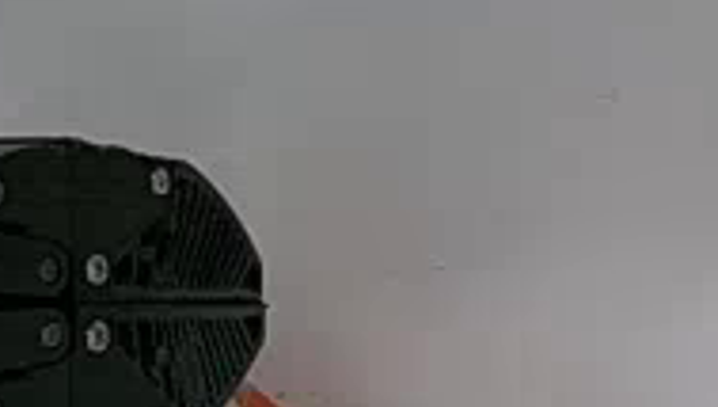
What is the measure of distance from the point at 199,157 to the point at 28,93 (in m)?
0.04

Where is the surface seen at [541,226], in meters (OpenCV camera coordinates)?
(0.060, 0.007, 0.265)

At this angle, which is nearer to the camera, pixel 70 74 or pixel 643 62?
pixel 70 74

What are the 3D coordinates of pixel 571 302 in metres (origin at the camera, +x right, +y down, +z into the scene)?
(0.071, 0.033, 0.267)

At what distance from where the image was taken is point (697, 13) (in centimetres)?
27.9

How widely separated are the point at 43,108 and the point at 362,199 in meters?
0.09

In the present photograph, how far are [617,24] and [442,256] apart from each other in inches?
3.86

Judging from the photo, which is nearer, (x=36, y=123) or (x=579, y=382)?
(x=36, y=123)

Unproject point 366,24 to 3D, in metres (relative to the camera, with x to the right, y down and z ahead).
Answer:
(0.004, -0.052, 0.254)

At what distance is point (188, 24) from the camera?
0.800 feet

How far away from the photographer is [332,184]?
0.823 ft

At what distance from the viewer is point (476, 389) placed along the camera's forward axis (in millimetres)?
260

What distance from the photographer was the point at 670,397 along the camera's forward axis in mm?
275

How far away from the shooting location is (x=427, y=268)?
0.26m

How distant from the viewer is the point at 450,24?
0.26 metres

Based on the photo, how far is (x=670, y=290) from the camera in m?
0.28

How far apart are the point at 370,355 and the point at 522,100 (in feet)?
0.31

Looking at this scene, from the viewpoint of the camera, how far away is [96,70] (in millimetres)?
240

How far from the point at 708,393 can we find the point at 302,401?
0.479 feet

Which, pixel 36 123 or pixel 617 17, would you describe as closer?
pixel 36 123

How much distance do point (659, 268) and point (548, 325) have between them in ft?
0.15
